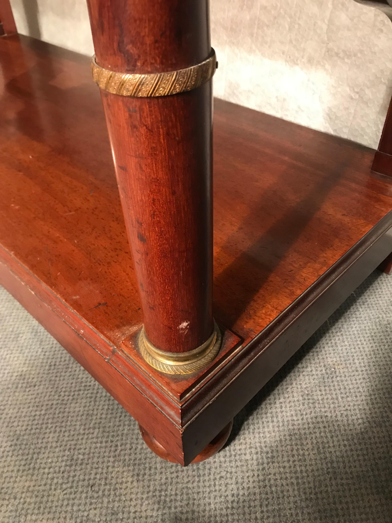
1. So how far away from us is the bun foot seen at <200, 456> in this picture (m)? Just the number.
0.712
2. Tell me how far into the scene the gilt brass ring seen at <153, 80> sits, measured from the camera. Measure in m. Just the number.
0.433
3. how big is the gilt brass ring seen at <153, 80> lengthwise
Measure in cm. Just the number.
8.0
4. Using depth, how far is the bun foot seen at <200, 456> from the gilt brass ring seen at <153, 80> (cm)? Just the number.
43.8
